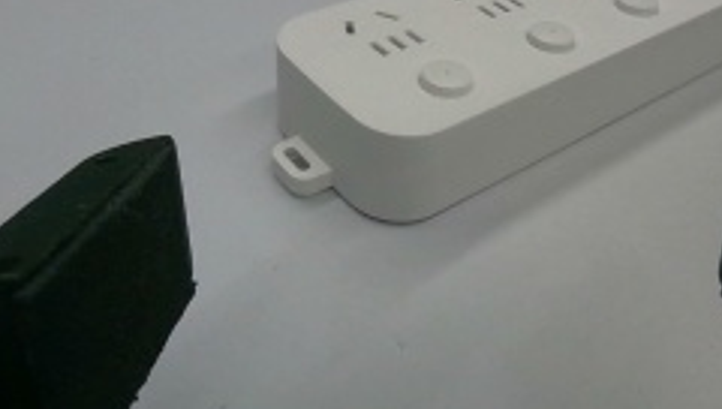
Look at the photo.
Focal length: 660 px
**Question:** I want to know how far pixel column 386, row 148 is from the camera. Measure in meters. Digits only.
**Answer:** 0.167

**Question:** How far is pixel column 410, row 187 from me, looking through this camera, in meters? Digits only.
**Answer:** 0.175

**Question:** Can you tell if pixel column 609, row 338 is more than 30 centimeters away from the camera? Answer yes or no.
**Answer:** No.

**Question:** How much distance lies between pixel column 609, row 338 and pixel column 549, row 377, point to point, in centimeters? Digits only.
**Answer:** 2.0

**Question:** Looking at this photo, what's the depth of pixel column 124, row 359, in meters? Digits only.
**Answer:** 0.082

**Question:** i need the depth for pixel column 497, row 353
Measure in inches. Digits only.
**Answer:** 6.0

